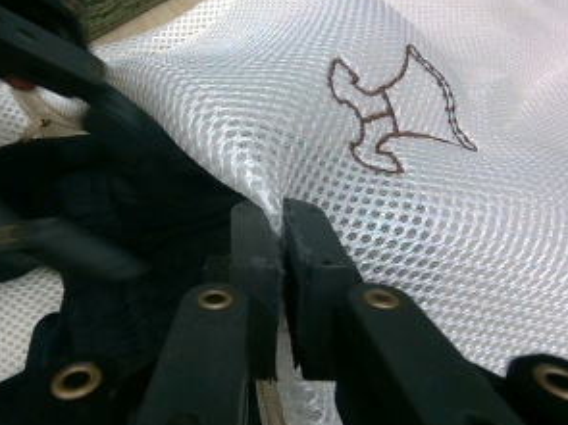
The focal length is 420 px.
Let me know the depth of point (511, 266). -> roughly 17.7 centimeters
Which lies at a shorter distance from the camera: point (12, 289) or point (220, 8)? -> point (12, 289)
Distance of point (380, 183) from camera < 8 centimeters? Yes or no? -> no
Give me the depth of point (409, 141). -> roughly 21.1 centimeters
what is distance of point (29, 99) to the camera -> roughly 20.9 centimeters
How far from the camera would you say point (160, 156) is? -> roughly 16.1 centimeters
